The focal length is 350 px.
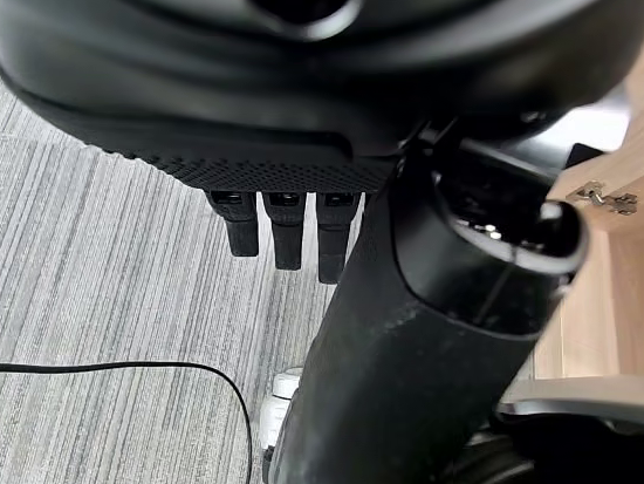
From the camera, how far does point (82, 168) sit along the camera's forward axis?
67.1 centimetres

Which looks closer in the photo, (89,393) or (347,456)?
(347,456)

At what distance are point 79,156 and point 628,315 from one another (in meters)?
1.061

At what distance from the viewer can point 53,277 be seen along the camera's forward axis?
602 millimetres

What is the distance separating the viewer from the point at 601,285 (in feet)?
2.178

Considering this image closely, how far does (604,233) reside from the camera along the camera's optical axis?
690 mm

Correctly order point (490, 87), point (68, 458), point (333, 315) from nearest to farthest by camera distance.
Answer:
point (490, 87)
point (333, 315)
point (68, 458)

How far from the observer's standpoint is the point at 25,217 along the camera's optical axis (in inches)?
24.70

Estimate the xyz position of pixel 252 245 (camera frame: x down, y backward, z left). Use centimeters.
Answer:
(0.2, -17.1, 3.4)

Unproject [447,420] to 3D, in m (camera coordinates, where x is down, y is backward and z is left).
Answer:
(0.035, -0.070, -0.025)

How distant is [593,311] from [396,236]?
76.9cm

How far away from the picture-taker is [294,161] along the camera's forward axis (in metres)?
0.069

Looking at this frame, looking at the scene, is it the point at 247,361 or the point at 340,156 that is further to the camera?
the point at 247,361

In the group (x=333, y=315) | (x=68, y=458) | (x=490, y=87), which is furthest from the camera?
(x=68, y=458)

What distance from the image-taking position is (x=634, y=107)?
1.491 ft

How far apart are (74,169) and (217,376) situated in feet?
1.524

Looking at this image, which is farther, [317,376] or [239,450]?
[239,450]

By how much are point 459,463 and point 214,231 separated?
0.639 meters

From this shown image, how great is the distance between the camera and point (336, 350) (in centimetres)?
7.3

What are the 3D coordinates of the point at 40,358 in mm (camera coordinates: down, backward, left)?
(185, -560, 449)

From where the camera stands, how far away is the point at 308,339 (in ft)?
2.091

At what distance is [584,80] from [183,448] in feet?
2.198

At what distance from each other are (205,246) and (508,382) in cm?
64.5
